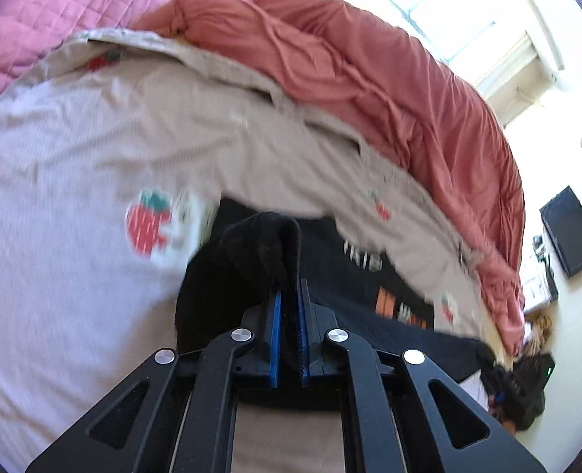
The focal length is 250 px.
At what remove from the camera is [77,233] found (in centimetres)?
15.3

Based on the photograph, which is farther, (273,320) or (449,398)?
(273,320)

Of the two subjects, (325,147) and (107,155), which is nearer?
(107,155)

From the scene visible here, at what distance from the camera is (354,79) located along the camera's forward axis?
1.530 ft

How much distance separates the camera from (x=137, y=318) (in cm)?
15.9

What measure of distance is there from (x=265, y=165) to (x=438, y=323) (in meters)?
0.449

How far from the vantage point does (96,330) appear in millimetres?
131

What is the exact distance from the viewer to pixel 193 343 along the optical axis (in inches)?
5.48

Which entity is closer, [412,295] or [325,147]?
[412,295]

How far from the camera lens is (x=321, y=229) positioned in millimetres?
318

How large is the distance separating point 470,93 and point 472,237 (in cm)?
47.2

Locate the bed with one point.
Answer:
(67,214)

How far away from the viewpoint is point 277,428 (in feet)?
0.550

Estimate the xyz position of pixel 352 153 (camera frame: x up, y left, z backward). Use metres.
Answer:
(0.181, -0.137, -0.507)

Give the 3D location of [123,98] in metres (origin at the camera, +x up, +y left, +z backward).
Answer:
(0.180, 0.220, -0.229)

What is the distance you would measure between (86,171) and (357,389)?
0.904 feet

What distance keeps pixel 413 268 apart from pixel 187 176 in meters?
0.438

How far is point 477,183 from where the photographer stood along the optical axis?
0.685 meters
